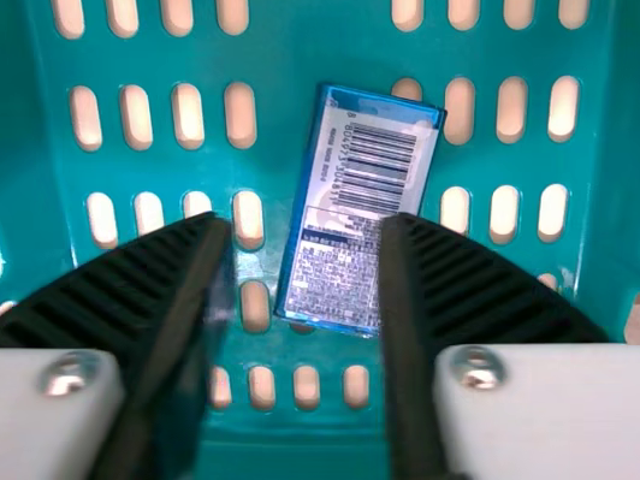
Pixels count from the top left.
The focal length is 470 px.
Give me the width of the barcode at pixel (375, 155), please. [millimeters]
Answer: Probably around 21 millimeters.
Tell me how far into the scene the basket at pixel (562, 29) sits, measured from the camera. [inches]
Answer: That's 5.9 inches.
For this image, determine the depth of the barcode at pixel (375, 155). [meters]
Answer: It's 0.145 meters away.
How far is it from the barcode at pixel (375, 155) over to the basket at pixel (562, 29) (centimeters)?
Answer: Somewhere around 7.4 centimeters.
